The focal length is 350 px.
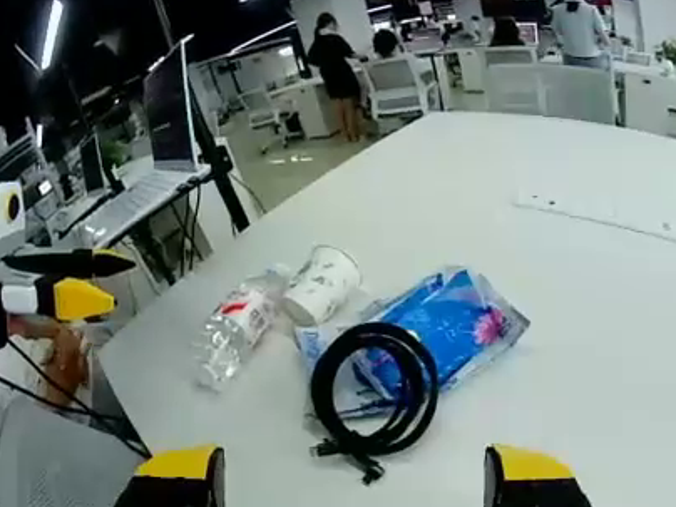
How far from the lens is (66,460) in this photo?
206 mm

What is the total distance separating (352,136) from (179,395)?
3.811 m

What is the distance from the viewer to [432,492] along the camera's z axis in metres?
0.209

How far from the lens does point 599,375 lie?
23.9cm

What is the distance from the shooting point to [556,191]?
0.515m

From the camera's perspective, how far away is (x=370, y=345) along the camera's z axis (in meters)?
0.284

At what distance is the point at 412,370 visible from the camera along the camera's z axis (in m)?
0.261

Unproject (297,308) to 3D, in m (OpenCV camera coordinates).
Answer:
(-0.044, 0.058, 0.372)

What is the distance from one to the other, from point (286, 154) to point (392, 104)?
1827 millimetres

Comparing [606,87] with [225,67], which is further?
[225,67]

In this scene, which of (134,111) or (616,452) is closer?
(616,452)

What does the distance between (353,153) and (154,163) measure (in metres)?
2.941

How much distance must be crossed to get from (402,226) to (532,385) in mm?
326

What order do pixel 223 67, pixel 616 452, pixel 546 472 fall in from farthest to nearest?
pixel 223 67 > pixel 616 452 > pixel 546 472

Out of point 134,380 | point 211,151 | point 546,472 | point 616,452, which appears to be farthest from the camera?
point 211,151

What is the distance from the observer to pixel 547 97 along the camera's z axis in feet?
3.062

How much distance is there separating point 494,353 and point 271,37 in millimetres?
6018

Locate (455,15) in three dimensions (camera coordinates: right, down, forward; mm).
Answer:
(1703, -3607, 4201)

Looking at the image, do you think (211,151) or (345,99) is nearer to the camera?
(211,151)

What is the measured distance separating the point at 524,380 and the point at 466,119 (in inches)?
36.71

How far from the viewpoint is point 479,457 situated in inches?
8.72

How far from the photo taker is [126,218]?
540 millimetres

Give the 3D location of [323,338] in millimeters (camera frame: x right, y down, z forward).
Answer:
(-15, 87, 355)
